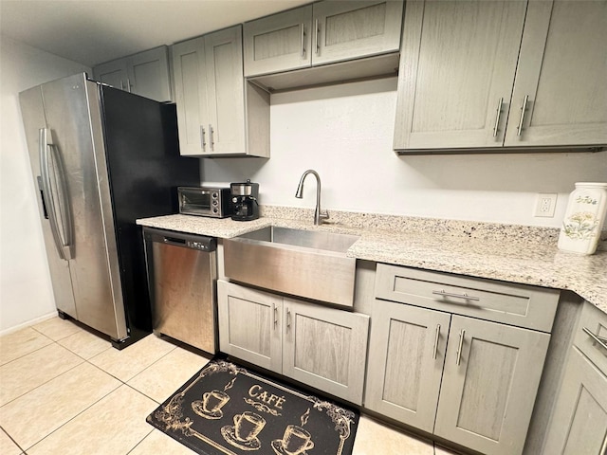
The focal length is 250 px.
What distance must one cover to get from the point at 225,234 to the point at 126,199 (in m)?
0.83

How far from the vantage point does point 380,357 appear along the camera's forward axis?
46.8 inches

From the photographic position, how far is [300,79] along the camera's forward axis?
166 cm

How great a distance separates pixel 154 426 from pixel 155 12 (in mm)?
2292

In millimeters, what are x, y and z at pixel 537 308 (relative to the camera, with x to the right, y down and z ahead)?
(844, 293, 901)

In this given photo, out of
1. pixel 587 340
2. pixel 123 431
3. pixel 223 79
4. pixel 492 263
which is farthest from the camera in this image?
pixel 223 79

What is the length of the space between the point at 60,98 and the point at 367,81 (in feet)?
6.37

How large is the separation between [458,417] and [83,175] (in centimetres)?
244

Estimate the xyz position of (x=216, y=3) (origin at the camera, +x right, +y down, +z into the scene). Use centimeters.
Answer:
(-49, -125, 140)

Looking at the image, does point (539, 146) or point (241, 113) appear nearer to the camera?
point (539, 146)

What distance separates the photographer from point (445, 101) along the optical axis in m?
1.19

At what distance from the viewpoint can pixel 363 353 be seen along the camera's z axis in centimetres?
122

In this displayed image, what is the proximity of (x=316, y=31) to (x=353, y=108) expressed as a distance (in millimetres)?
488

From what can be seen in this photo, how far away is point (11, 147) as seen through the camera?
1.88 m

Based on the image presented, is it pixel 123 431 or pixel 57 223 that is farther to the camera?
pixel 57 223

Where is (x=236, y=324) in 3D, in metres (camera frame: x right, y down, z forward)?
(-0.42, 0.60, 1.55)

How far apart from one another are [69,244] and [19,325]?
3.15ft

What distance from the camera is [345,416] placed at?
133cm

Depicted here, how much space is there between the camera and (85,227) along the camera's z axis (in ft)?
5.56

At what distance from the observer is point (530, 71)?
1.05m

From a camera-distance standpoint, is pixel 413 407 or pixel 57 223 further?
pixel 57 223

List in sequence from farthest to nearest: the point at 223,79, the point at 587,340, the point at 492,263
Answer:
the point at 223,79 > the point at 492,263 > the point at 587,340

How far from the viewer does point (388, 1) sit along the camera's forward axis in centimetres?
121
